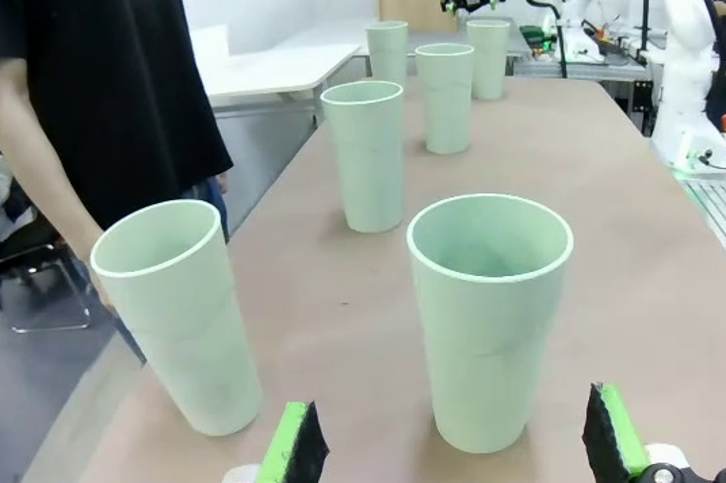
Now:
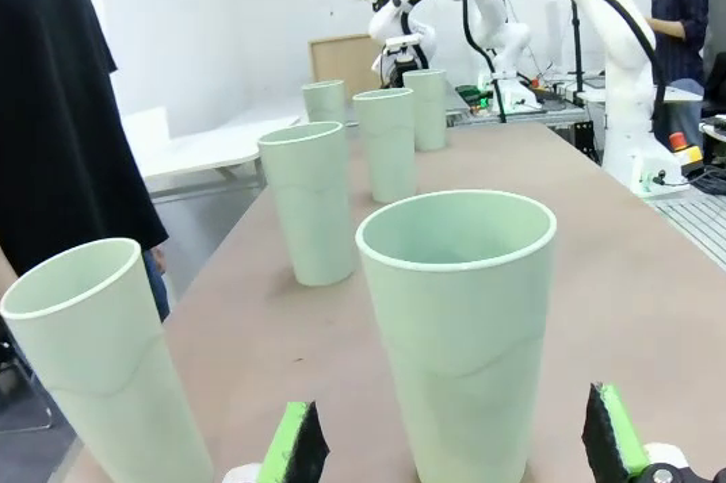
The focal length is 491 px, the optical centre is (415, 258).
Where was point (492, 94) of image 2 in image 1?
[555, 39]
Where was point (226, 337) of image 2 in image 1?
[279, 274]
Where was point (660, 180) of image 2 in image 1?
[705, 160]
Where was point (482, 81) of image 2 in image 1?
[548, 24]
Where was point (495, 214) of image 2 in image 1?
[527, 220]
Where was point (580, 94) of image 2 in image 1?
[643, 52]
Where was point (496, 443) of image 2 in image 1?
[500, 410]
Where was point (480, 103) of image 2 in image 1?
[543, 46]
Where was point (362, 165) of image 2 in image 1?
[418, 109]
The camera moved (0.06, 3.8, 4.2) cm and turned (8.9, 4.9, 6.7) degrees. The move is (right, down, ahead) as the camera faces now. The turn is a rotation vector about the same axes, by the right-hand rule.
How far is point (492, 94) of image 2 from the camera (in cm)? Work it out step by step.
Same point in image 1: (555, 39)
Lens distortion: too large to triangulate
Depth ≈ 265.6 cm
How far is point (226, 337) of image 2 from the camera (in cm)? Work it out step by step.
Same point in image 1: (279, 274)
Lens distortion: too large to triangulate
Depth ≈ 44.1 cm
